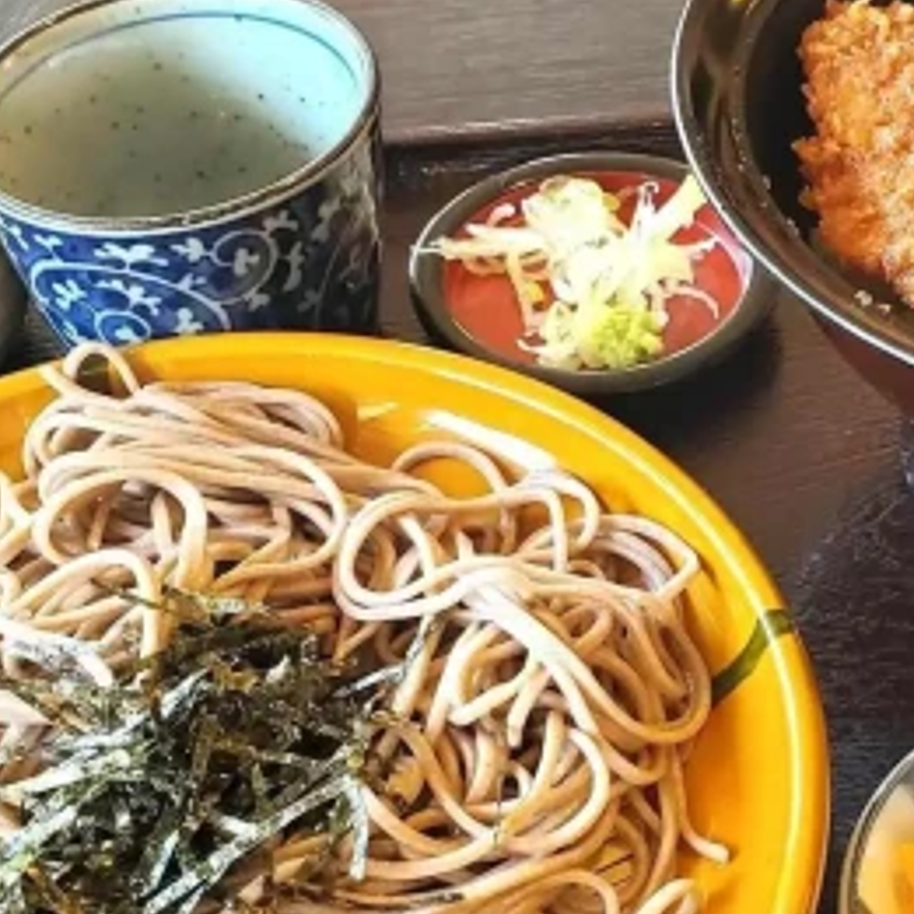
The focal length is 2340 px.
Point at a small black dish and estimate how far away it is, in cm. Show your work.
Pixel: (614, 173)
Endpoints: (411, 267), (772, 295)
Apparent size = √((772 − 411)² + (295 − 267)²) = 362 px
True size ≈ 8.1 cm
Depth = focal length × true size ÷ apparent size = 2340 × 8.1 ÷ 362 = 52.4 cm
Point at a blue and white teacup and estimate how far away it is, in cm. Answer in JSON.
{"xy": [183, 162], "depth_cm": 52.1}
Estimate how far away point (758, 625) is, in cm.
43.1
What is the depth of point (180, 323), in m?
0.486
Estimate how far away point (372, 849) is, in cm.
41.4
